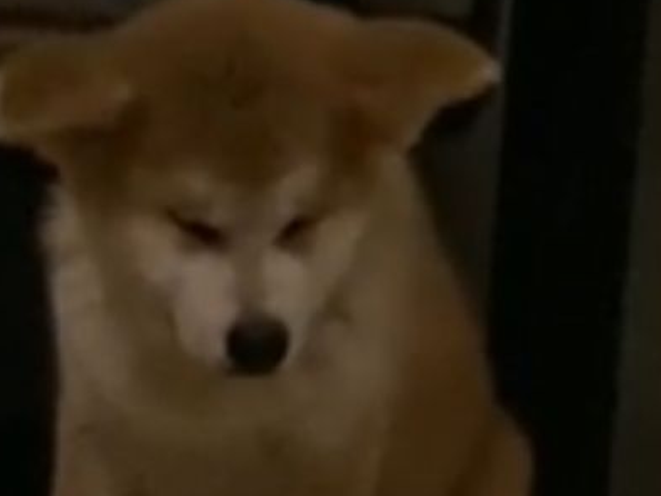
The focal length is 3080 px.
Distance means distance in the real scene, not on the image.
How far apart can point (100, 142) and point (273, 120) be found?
118 millimetres

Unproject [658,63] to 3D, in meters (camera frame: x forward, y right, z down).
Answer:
(2.77, 0.29, -0.16)

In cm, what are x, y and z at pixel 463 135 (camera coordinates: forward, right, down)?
(278, 12, -10)

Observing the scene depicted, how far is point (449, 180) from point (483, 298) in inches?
12.1

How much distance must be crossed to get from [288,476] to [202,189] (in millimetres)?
242

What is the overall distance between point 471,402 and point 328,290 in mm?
324

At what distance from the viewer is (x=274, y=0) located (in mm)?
2057

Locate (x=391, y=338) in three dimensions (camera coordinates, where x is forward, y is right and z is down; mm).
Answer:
(2089, 41, 62)

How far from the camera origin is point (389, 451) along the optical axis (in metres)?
2.16

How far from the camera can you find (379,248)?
205 cm

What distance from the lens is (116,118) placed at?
193 centimetres

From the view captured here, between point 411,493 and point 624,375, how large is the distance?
0.68 meters

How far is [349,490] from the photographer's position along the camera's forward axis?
206 cm

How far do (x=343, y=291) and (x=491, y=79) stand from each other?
177mm

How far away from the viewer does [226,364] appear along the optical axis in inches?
74.2

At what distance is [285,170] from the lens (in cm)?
192

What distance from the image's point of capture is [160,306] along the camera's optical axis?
194 centimetres

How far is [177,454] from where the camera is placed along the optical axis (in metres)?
2.05
